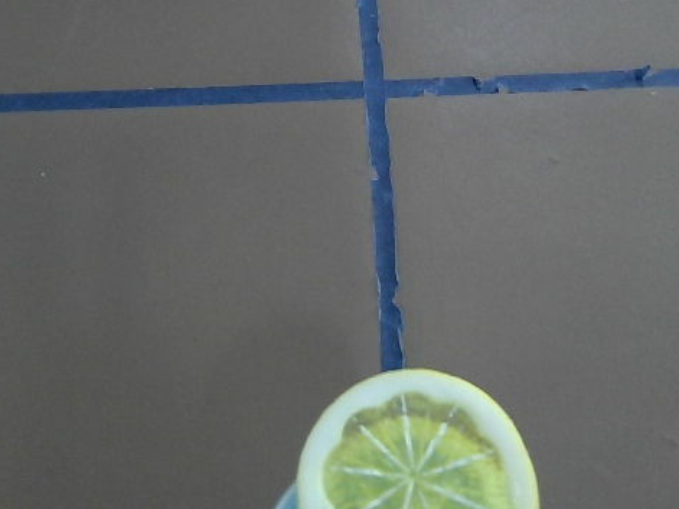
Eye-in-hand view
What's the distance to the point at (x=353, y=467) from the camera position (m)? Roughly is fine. 0.13
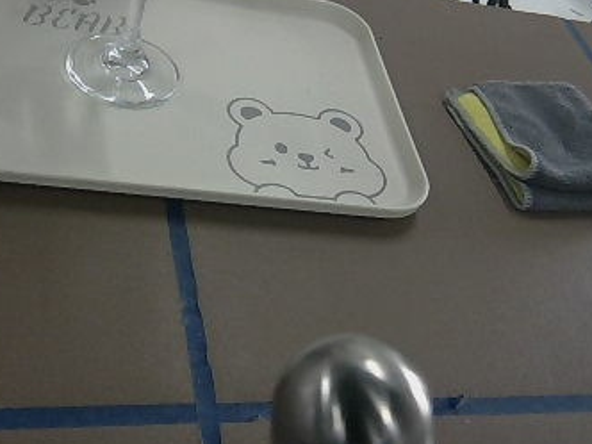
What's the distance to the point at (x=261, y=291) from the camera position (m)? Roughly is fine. 0.43
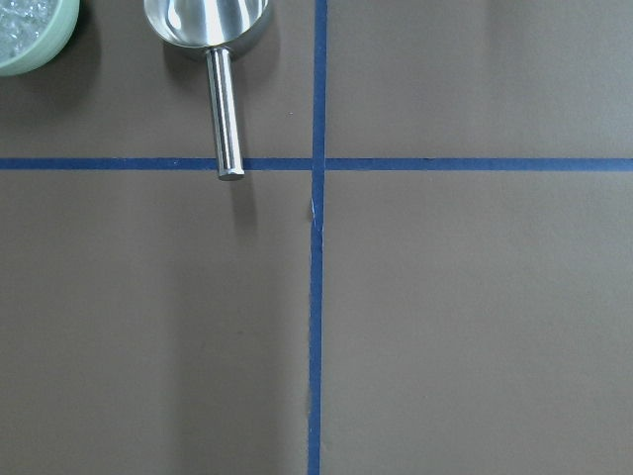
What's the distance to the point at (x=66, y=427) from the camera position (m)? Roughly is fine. 0.38
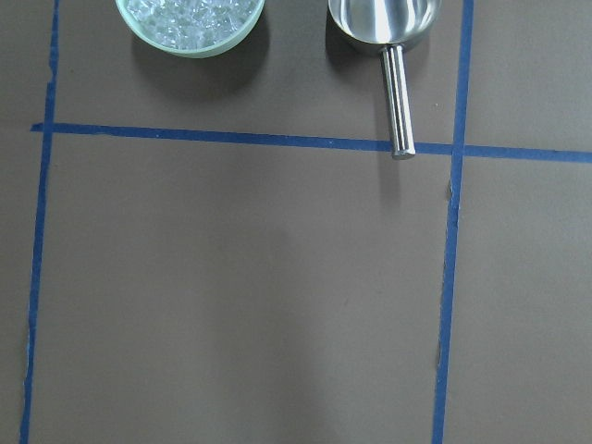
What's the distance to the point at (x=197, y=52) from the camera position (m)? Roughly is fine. 0.36
